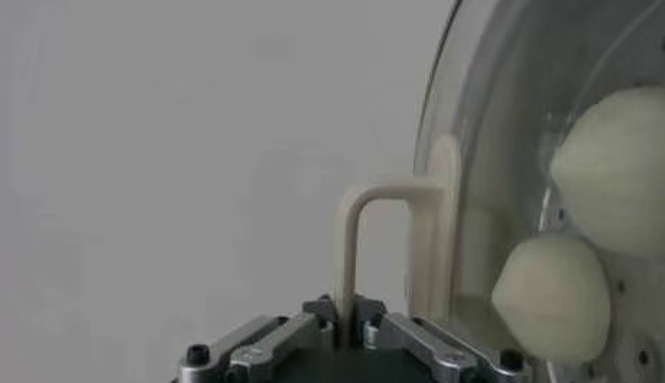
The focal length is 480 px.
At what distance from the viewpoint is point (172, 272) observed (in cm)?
46.0

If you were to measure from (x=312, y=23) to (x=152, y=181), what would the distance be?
217 millimetres

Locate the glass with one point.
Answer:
(538,80)

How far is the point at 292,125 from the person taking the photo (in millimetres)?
460

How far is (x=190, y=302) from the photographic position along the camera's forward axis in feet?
1.515

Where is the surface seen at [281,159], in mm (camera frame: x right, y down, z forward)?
(-50, -31, 461)

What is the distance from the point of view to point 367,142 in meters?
0.464

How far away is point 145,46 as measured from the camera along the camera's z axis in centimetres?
44.9

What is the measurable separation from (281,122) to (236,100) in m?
0.048

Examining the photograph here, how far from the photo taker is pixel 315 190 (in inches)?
18.24

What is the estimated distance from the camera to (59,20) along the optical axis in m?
0.443

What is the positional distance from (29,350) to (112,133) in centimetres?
22.7

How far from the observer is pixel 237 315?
46.5 centimetres

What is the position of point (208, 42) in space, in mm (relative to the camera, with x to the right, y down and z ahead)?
(-119, -143, 452)

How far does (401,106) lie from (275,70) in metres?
0.127

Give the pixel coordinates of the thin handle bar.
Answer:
(350, 244)
